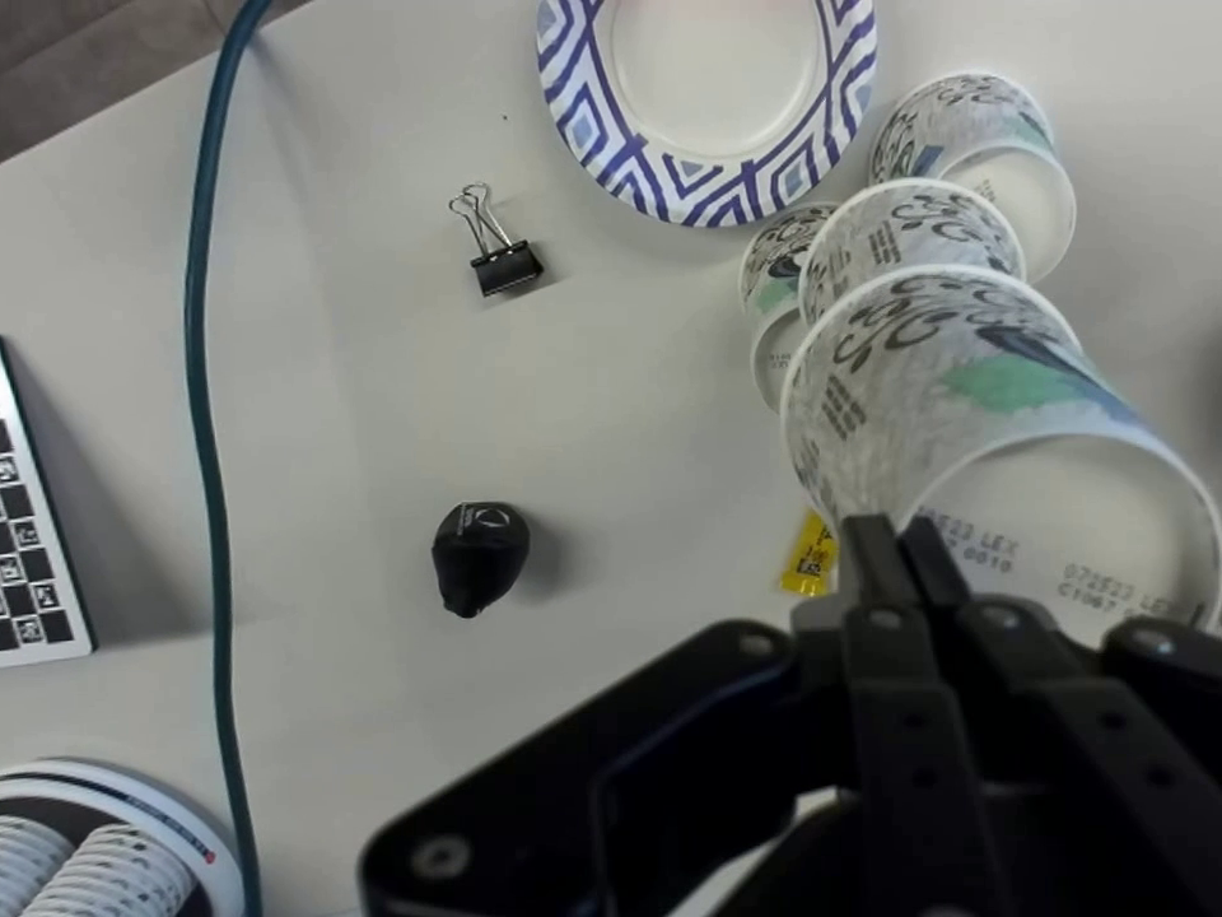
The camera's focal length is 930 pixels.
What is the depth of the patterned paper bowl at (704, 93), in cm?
42.8
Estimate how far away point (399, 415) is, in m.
0.560
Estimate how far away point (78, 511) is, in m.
0.619
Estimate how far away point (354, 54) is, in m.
0.463
